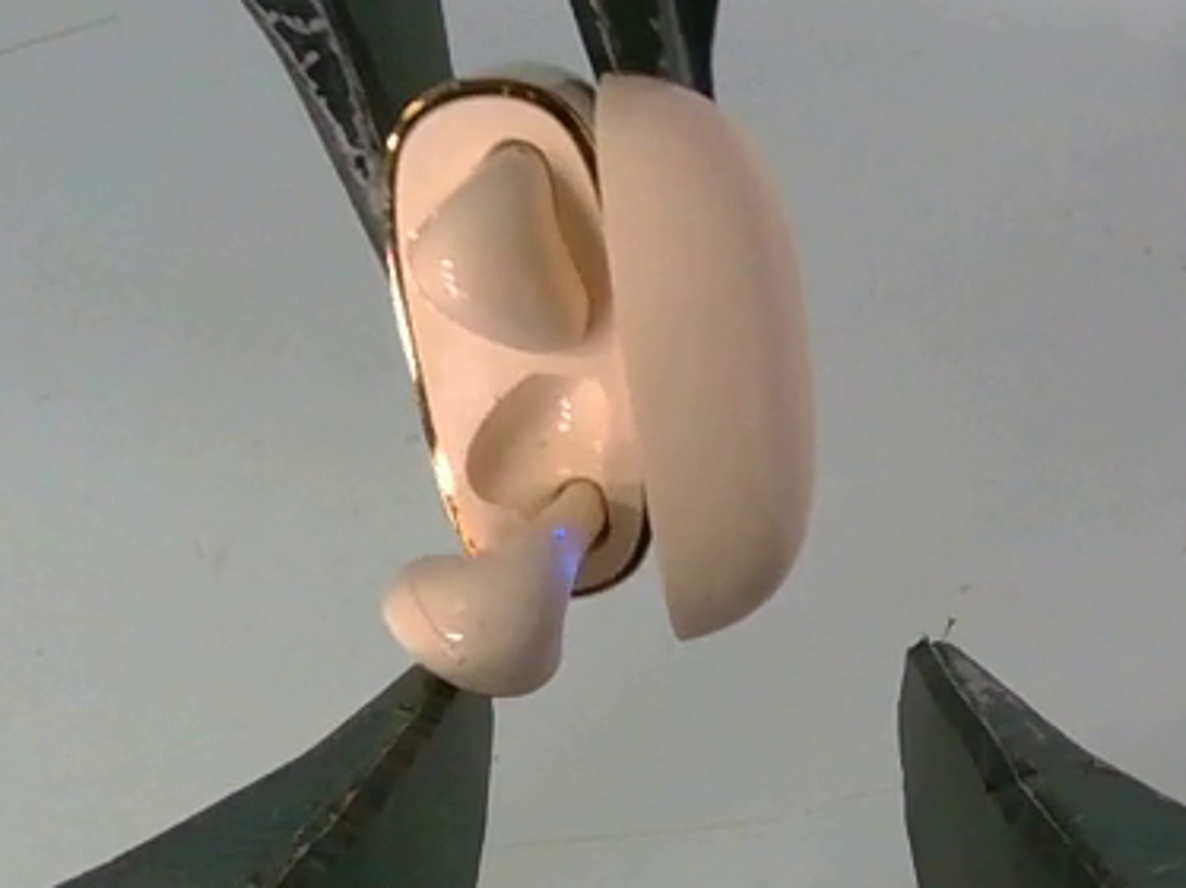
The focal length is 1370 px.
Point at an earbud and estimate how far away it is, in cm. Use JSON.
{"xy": [470, 607], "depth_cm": 12.4}
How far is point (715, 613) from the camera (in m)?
0.127
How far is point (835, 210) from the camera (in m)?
0.442
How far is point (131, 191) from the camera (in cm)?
41.0
